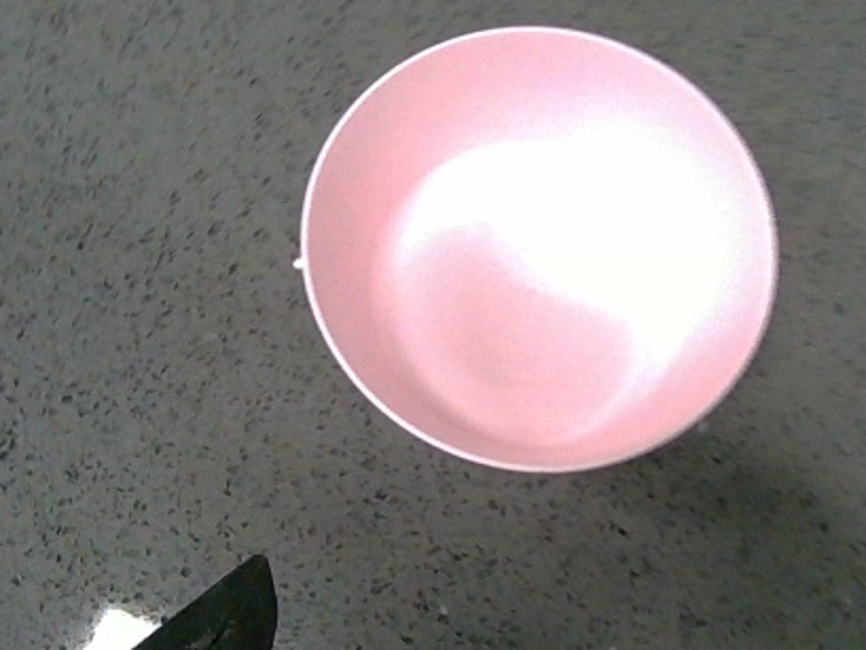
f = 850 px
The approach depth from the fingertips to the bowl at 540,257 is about 0.17m.
